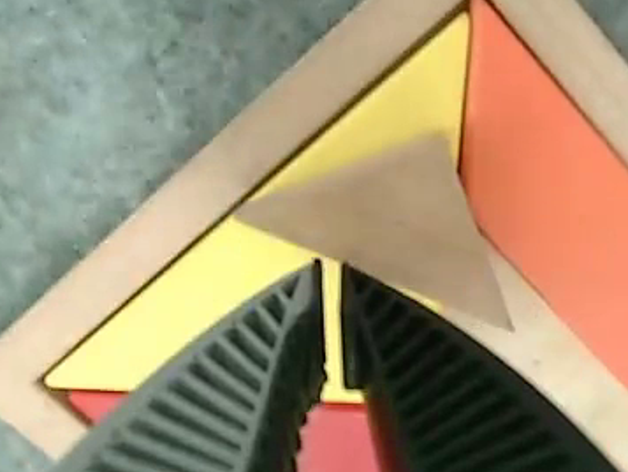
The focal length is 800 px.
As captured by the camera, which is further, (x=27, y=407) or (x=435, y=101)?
(x=27, y=407)

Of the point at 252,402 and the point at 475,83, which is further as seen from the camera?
the point at 475,83

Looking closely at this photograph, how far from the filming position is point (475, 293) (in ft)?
0.43

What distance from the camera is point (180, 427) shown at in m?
0.09

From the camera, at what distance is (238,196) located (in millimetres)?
127

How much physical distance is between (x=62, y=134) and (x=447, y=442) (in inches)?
3.22

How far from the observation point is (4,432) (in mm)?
158

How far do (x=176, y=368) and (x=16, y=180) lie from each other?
0.182 feet

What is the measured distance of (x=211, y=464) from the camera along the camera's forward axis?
0.09m

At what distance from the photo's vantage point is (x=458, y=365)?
10.1 centimetres

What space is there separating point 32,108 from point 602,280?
97 millimetres

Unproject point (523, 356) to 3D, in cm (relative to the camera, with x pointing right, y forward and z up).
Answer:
(3.6, 13.8, -2.1)

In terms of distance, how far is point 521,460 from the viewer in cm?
8.6

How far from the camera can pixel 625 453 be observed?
0.14m

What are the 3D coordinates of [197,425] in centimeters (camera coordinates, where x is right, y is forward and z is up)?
(-1.3, 9.3, -2.1)

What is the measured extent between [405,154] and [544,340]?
1.67 inches

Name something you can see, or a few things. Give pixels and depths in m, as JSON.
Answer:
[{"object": "orange parallelogram", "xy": [560, 206], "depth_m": 0.123}, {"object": "square wooden tray", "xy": [255, 141], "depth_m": 0.124}, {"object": "tan triangle", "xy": [394, 222], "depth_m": 0.126}]

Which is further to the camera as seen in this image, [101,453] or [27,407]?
[27,407]
